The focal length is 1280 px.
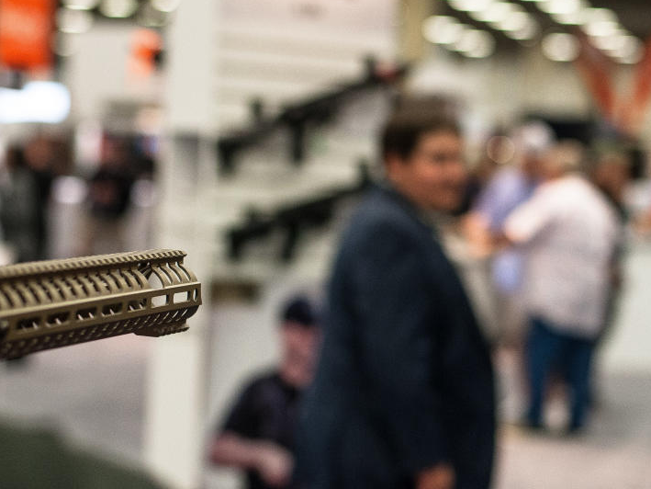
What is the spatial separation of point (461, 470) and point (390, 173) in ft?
2.42

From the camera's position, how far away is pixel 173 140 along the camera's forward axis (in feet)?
16.9

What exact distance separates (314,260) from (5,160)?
5548 mm

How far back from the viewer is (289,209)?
517 centimetres

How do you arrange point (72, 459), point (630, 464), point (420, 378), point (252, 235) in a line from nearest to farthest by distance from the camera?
point (72, 459) < point (420, 378) < point (252, 235) < point (630, 464)

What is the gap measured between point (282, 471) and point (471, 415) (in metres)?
1.01

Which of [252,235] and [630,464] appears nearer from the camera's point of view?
[252,235]

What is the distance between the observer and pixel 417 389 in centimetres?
288

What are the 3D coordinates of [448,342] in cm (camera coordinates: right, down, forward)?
(28, 22, 294)

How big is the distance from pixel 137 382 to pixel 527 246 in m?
2.90

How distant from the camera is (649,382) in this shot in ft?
33.1

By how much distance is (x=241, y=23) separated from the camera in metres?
5.15

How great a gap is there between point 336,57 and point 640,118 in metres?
18.9

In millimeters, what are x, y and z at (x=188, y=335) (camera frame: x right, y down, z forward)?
(-545, 361, 5103)

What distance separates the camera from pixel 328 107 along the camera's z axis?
5203mm

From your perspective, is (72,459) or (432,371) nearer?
(72,459)

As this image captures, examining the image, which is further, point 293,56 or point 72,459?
point 293,56

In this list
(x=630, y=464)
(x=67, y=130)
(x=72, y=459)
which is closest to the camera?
(x=72, y=459)

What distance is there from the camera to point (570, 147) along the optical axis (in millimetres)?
8082

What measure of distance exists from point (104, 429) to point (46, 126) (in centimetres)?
1085

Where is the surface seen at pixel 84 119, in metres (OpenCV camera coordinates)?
(-3.35, -1.73, 17.76)

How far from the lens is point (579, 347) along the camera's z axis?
7669mm

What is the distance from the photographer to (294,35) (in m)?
5.30
